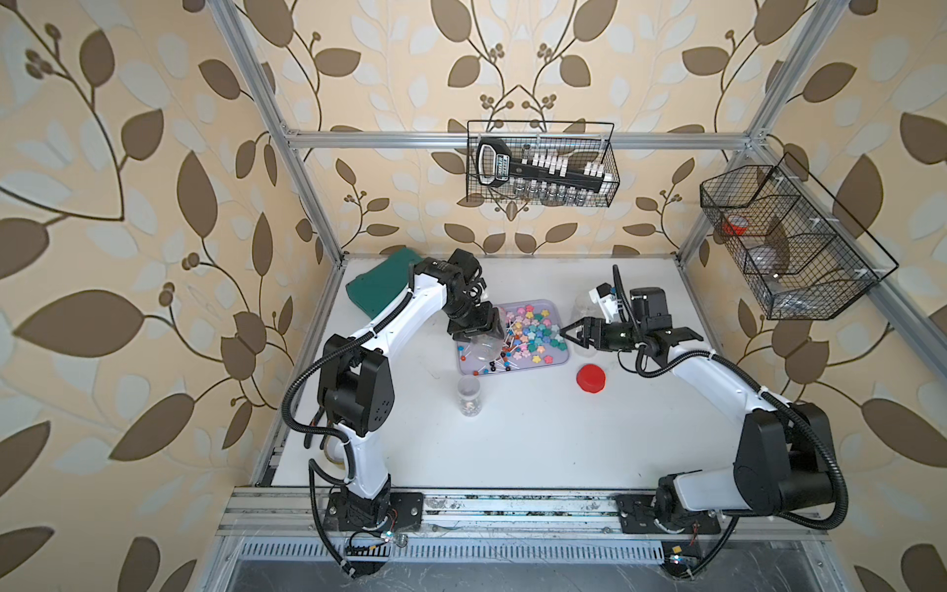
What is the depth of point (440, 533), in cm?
73.0
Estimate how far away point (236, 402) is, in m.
0.784
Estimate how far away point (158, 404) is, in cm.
60.4
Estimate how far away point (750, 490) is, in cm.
45.7
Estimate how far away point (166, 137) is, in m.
0.614
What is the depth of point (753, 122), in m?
0.898
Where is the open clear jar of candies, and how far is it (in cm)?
(469, 388), 84.6 cm
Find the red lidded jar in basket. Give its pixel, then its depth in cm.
(738, 227), 82.3 cm
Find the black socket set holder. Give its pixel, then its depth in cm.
(549, 177), 84.6 cm
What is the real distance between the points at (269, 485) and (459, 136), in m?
0.925
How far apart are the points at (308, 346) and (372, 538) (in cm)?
56.2
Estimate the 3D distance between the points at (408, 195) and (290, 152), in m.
0.317
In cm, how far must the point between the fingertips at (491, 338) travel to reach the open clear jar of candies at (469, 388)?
12.7
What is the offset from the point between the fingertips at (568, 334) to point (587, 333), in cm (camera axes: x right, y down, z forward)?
1.7, -1.3, -9.4
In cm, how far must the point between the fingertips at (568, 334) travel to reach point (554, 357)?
14.8
